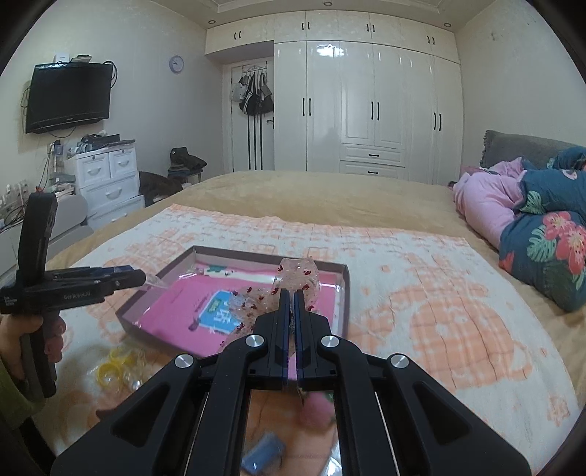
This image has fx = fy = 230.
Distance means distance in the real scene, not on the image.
measured distance the spot at (412, 89) to the spot at (242, 167) - 2.68 m
the bed at (421, 293) depth (from camera) - 0.33 m
depth reading for the spot at (412, 89) - 1.90 m
point-to-point distance the bed at (421, 293)–the spot at (232, 166) - 3.48 m
straight-line distance the spot at (362, 287) to the spot at (214, 89) - 3.46 m
distance camera to the spot at (214, 89) - 2.62 m
